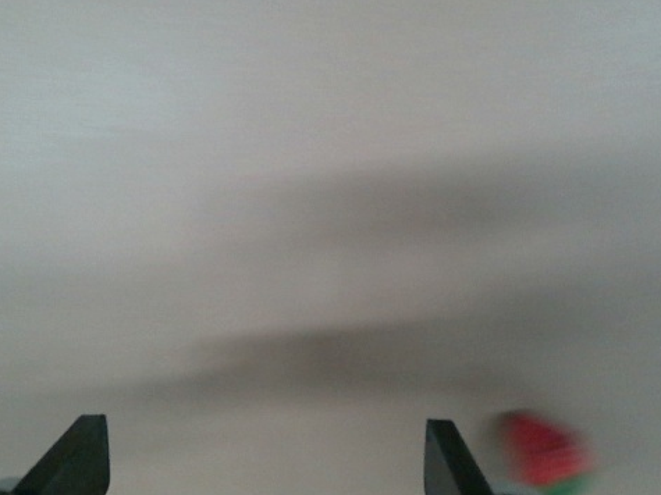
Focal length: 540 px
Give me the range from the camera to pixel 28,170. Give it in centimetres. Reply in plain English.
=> Looks like 22.9 cm.
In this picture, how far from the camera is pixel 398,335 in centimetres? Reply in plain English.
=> Around 25.0 cm.
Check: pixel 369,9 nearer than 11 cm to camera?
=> no
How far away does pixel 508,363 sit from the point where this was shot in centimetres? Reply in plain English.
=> Somewhere near 25.5 cm.
